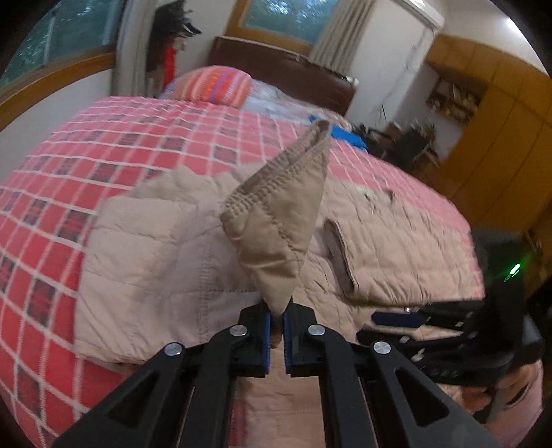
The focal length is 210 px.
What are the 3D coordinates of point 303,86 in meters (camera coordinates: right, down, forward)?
(0.322, -1.720, 2.000)

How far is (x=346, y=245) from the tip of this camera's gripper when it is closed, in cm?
13.6

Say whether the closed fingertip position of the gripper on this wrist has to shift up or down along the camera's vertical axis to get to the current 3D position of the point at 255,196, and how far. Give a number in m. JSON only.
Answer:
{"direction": "up", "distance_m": 0.051}

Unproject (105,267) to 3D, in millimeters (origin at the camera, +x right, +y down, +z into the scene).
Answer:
(-143, 28, 133)

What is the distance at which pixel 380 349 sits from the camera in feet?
0.21

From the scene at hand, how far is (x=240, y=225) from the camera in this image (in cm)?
8.7

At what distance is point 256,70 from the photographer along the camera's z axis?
1.85 meters

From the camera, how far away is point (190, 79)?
930 mm

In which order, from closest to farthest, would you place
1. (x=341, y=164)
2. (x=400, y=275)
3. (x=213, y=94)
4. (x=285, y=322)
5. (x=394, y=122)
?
(x=285, y=322) < (x=400, y=275) < (x=341, y=164) < (x=213, y=94) < (x=394, y=122)

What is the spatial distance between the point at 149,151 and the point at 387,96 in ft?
9.81

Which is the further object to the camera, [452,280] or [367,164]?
[367,164]

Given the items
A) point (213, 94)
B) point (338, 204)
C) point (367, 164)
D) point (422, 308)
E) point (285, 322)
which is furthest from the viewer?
point (213, 94)

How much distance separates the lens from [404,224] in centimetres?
34.8

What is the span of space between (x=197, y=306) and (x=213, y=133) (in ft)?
1.10

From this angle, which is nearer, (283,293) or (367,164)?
(283,293)

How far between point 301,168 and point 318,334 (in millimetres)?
71

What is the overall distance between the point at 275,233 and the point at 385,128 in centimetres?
308.4

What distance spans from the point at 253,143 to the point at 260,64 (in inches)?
88.21

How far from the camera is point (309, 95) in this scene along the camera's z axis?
2082 millimetres

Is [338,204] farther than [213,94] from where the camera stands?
No

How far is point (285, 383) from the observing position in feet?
0.41

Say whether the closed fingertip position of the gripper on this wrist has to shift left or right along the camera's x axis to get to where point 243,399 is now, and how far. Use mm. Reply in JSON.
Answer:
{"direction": "left", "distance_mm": 23}

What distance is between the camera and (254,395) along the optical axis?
0.12m

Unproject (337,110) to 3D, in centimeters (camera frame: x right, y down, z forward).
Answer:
(75.9, -152.9, 220.5)

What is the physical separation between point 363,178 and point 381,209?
0.11 meters

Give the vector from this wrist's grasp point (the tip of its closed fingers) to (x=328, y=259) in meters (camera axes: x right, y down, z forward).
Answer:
(0.061, -0.006, 0.103)

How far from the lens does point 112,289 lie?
0.12 m
